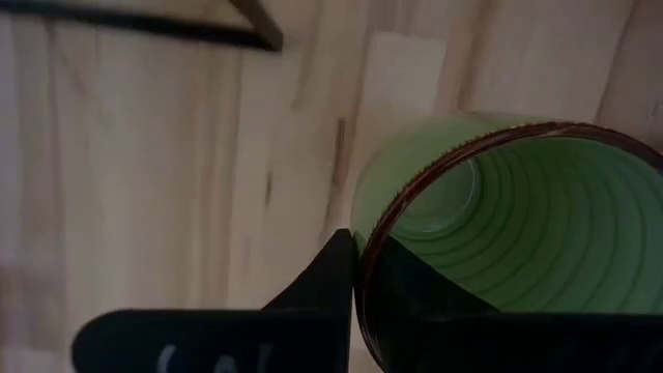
The z-distance from the camera to pixel (124, 21) is 0.190 m.
The actual distance between pixel (70, 93) and the green mug near (497, 228) is close to 0.251 m.
Seen from the camera, the green mug near (497, 228) lies at a depth of 0.151 m.
The nearer to the camera, of pixel (314, 41) and pixel (293, 275), is pixel (314, 41).
